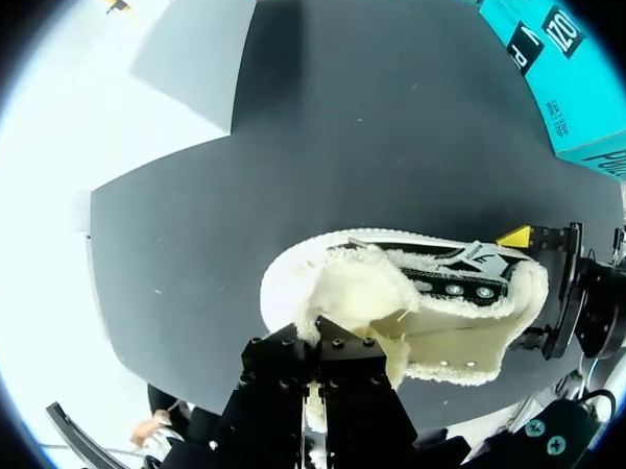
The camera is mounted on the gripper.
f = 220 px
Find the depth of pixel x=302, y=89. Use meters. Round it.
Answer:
0.19 meters.
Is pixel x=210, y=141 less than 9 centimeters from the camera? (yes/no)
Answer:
No.
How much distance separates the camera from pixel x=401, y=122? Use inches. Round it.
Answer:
7 inches.
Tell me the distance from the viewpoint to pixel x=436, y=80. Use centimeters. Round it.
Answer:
16 centimeters.
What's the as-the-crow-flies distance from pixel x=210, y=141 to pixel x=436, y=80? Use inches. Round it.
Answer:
10 inches.
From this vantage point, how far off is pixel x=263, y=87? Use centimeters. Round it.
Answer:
20 centimeters.
